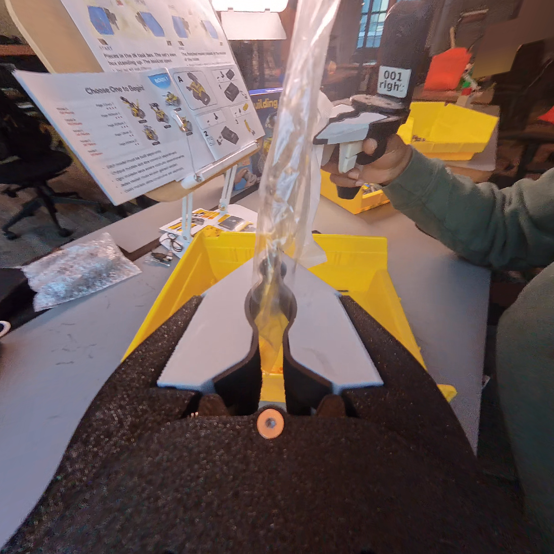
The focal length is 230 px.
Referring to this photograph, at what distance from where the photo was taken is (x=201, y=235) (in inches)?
14.03

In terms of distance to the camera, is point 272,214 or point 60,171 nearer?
point 272,214

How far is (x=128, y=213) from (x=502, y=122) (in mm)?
3739

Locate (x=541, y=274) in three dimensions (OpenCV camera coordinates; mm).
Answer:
(315, -3, 277)

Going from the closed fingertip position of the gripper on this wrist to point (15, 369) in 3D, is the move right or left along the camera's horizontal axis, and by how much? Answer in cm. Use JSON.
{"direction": "left", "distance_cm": 34.6}

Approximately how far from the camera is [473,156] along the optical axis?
693 mm

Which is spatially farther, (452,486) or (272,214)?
(272,214)

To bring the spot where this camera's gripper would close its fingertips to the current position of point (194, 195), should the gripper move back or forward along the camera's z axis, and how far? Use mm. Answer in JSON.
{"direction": "forward", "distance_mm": 526}

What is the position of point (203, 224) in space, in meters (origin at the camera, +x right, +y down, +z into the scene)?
(-0.170, -0.123, 0.539)

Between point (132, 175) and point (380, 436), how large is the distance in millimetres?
345

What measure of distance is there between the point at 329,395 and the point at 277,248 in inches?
2.15

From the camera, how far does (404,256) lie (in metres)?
0.459

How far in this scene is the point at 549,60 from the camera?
263.0 centimetres

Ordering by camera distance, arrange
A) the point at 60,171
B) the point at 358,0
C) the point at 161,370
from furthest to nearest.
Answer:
the point at 358,0
the point at 60,171
the point at 161,370

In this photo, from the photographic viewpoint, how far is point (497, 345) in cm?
30.2

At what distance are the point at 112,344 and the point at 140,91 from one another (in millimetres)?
341

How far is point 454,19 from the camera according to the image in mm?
3928

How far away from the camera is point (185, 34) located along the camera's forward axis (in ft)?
1.175

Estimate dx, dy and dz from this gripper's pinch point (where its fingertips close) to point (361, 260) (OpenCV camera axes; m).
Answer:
(0.128, -0.011, 0.202)

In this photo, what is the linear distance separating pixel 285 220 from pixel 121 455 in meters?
0.080

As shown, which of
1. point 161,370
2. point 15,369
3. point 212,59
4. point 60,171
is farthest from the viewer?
point 60,171

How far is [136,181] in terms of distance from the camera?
287 mm

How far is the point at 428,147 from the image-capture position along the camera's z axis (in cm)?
62.6

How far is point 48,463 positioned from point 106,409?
0.995 feet

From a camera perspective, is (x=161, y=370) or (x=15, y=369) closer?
(x=161, y=370)

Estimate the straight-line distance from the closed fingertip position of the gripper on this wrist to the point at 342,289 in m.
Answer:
0.268

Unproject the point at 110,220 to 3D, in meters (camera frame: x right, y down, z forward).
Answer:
(-1.403, -0.479, 1.954)
